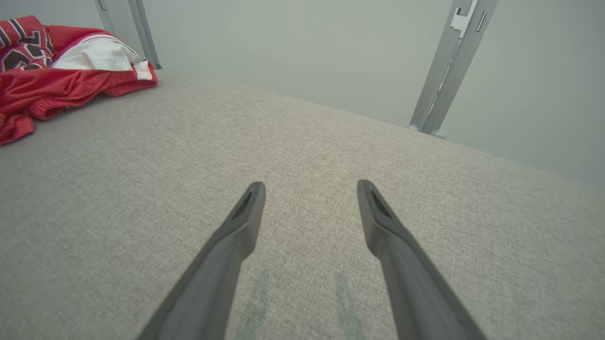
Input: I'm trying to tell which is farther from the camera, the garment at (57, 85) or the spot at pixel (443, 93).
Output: Probably the spot at pixel (443, 93).
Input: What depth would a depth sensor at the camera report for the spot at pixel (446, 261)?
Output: The camera is 15.5 cm from the spot at pixel (446, 261).
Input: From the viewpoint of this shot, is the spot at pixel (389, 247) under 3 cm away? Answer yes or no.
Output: No.
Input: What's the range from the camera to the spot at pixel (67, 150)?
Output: I'd estimate 23.5 cm.
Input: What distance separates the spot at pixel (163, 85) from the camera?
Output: Its depth is about 38.9 cm.
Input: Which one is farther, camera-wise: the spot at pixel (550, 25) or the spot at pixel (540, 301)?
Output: The spot at pixel (550, 25), it's more distant.
